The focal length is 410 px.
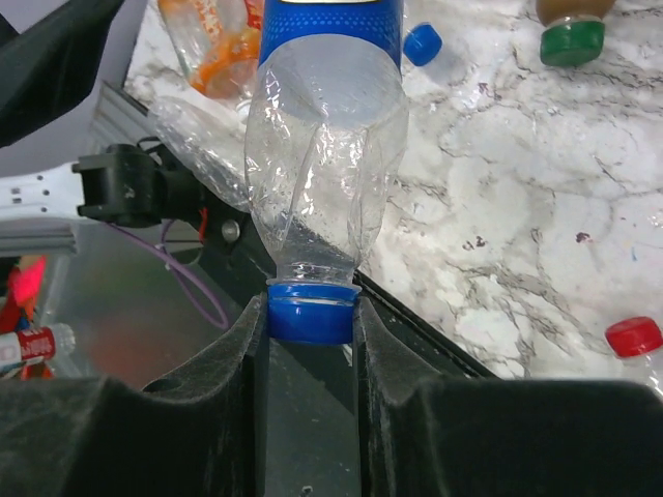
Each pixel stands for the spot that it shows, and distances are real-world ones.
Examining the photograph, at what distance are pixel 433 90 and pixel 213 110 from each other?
0.295 meters

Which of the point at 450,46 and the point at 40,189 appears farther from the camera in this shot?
the point at 40,189

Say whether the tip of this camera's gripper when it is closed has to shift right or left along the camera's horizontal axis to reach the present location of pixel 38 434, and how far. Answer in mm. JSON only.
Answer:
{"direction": "left", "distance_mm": 20}

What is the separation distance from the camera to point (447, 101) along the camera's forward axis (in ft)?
1.215

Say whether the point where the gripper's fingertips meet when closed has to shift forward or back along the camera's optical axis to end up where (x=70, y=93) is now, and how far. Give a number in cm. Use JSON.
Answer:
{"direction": "forward", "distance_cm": 4.3}

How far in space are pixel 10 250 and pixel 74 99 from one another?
597mm

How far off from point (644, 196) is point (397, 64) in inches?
10.51

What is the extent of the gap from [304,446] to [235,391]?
45.1 cm

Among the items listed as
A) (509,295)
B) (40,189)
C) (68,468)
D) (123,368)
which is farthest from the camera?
(123,368)

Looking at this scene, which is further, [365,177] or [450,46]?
[450,46]

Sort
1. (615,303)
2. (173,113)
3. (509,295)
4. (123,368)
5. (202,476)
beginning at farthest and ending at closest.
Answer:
(123,368)
(173,113)
(509,295)
(615,303)
(202,476)

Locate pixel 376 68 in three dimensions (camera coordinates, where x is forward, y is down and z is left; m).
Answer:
(0.128, -0.058, -0.013)

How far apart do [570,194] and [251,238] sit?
1.142ft

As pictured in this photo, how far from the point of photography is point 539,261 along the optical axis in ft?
1.114

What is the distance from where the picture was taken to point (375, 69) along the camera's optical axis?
127 mm

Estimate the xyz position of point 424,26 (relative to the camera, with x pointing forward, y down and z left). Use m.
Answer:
(0.334, -0.187, -0.074)

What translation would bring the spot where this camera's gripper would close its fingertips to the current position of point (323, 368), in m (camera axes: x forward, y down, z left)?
(0.315, 0.114, 0.007)

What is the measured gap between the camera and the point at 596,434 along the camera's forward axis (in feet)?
0.101

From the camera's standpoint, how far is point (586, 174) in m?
0.316

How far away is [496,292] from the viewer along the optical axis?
35.9 centimetres

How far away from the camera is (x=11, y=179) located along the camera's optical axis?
0.418 metres

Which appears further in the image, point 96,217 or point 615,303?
point 96,217

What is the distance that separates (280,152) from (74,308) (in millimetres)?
809

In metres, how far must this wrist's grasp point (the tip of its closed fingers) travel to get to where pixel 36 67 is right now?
0.147

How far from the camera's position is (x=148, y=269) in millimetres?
627

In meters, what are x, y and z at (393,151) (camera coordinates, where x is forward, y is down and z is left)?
(0.128, -0.032, -0.018)

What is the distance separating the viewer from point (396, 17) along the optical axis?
0.451ft
